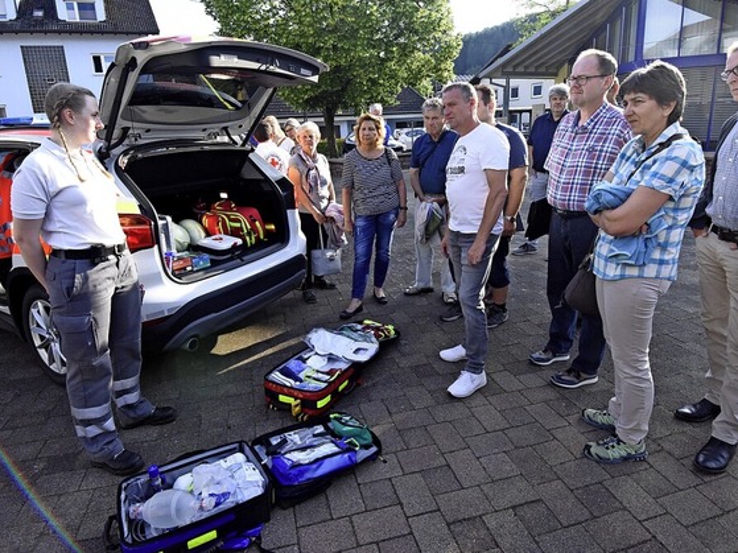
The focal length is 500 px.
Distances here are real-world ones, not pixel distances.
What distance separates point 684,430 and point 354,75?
16646 millimetres

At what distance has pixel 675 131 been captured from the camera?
229 centimetres

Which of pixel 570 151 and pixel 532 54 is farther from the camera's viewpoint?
pixel 532 54

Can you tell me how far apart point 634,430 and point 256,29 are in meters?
17.5

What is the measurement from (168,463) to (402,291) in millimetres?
3236

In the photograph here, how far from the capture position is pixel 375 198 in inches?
177

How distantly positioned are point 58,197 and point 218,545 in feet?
5.69

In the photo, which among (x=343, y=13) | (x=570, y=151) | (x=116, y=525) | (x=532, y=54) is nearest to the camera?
(x=116, y=525)

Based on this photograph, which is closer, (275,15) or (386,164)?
(386,164)

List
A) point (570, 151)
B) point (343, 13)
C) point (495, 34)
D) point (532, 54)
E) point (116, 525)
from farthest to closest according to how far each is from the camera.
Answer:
point (495, 34) → point (343, 13) → point (532, 54) → point (570, 151) → point (116, 525)

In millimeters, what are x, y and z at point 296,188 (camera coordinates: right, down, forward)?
(-701, -851, 4824)

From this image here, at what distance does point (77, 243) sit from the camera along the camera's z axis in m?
2.40

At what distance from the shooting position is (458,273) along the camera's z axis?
344 cm

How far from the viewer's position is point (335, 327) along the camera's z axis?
14.0 feet

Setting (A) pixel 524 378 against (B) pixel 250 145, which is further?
(B) pixel 250 145

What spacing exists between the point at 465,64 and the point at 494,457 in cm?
8343

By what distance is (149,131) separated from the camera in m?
3.49

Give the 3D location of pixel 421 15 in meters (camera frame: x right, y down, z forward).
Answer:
(1.88, -9.34, 18.04)

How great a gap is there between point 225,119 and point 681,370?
3840 millimetres

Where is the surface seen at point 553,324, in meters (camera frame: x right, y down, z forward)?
(1.34, 0.35, 3.69)

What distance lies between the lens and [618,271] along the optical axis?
240 centimetres

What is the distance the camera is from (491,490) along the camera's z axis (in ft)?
7.98

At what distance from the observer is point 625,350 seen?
8.31 feet
